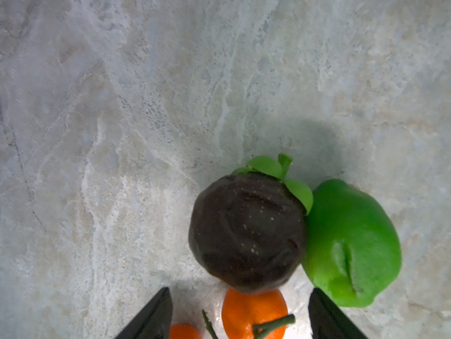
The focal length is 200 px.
Operator: To bring the lime to the middle of the view, should the viewport pan right or left?
Robot: right
Operator: Quick one: tapping the lime to move it farther from the dark fruit @ [245, 234]. right or left side, as seen in the image?
Robot: left
